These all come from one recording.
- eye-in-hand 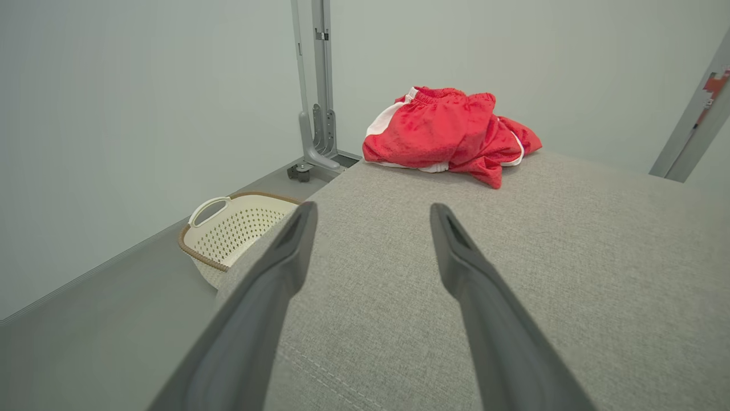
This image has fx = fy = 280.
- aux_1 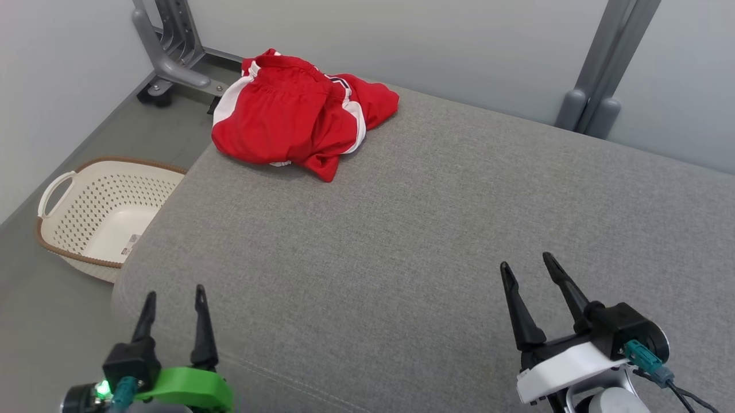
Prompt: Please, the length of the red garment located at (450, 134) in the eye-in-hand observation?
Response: ~259 millimetres

